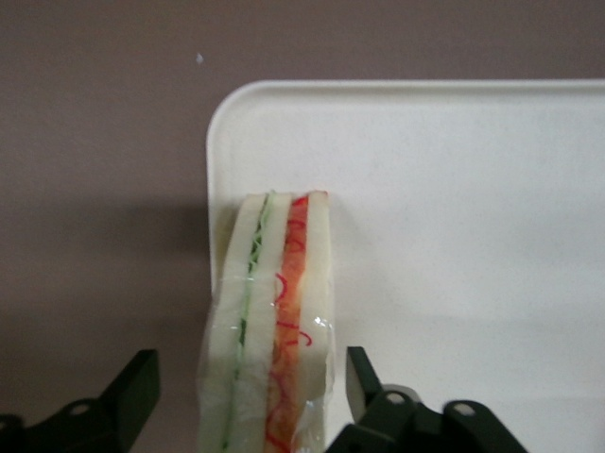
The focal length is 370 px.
[INFO] the sandwich at (272,321) depth estimate: 15.4 centimeters
[INFO] the tray at (454,189) observed depth: 21.3 centimeters
[INFO] the surface at (510,135) depth estimate: 20.9 centimeters
[INFO] camera depth of the surface at (318,87): 20.5 centimeters
[INFO] lens-to-surface at (313,48) distance: 20.6 centimeters
